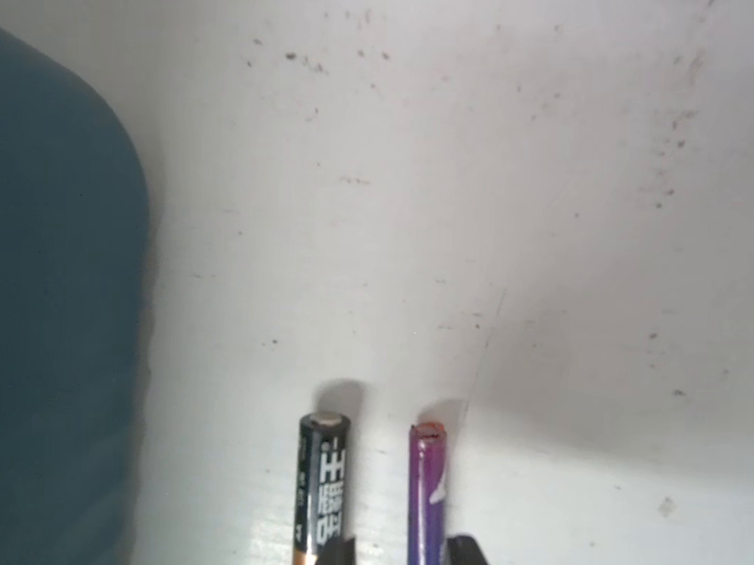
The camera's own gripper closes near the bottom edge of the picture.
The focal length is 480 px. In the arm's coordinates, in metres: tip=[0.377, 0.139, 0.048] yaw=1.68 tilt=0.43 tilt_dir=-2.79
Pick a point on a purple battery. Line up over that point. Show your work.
Purple battery: pixel (425, 517)
Spot straight below the gripper: (405, 489)
Gap right in the picture ≈ 0.005 m
Gap up in the picture ≈ -0.006 m
Picture right, in the arm's axes = (cos(yaw), sin(yaw)) = (cos(1.68), sin(1.68)) = (-0.109, 0.994)
Picture up, in the arm's axes = (-sin(yaw), cos(yaw)) = (-0.994, -0.109)
Move = gap right · picture right + gap up · picture up = 0.005 · (-0.109, 0.994) + (-0.006) · (-0.994, -0.109) = (0.005, 0.006) m
Goal = tip + move = (0.377, 0.139) + (0.005, 0.006) = (0.382, 0.145) m
Length of the move = √(0.005² + 0.006²) = 0.008 m
Lined up before the move (within 0.02 m)? 0.008 < 0.02, so yes
